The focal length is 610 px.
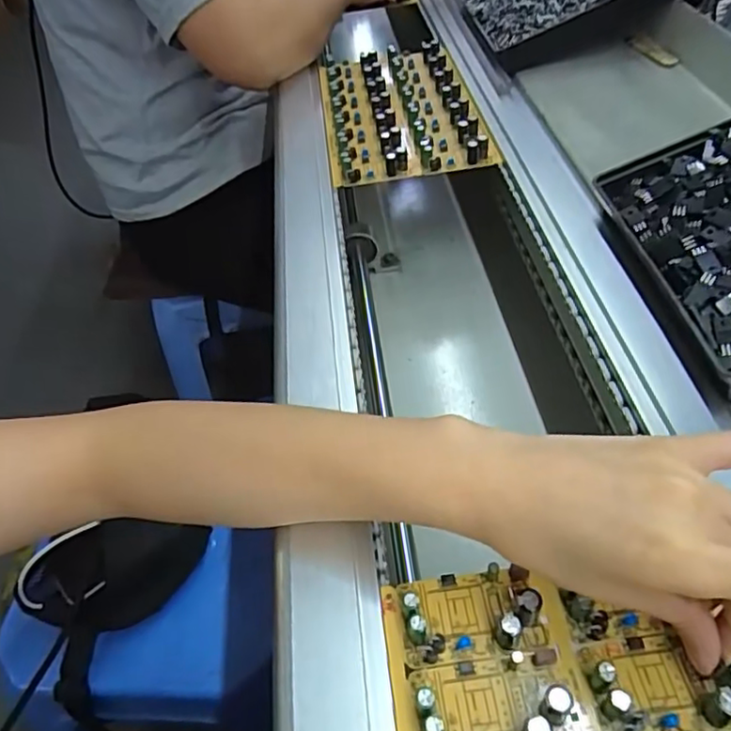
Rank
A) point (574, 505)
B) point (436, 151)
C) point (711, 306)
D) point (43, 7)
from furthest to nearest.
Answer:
point (43, 7), point (436, 151), point (711, 306), point (574, 505)

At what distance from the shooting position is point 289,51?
23.65 inches

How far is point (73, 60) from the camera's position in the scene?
73.3 cm

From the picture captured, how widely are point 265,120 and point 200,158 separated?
0.095m

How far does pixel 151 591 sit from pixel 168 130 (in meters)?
0.536

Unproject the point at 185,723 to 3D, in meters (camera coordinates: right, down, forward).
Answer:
(-0.169, 0.336, 0.568)

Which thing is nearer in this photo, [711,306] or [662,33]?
[711,306]

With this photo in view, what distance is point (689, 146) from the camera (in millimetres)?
413

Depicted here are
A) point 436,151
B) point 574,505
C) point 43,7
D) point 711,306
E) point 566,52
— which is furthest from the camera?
point 43,7

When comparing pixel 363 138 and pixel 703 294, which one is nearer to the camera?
pixel 703 294

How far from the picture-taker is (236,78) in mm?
635

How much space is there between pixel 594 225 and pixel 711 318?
0.446ft

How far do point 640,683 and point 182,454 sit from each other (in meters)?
0.224

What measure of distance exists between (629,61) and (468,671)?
58.7cm

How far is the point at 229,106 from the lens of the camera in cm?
75.4

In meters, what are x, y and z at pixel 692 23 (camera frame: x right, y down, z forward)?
(0.302, -0.315, 0.558)

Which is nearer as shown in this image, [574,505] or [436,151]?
[574,505]

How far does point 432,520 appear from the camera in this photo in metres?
0.256

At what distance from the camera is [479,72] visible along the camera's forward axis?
1.983 ft

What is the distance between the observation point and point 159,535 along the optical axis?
1.815 ft

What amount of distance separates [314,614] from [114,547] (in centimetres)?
34.6

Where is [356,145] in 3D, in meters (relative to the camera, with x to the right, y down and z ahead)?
(-0.008, -0.205, 0.563)

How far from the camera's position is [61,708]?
56.7cm
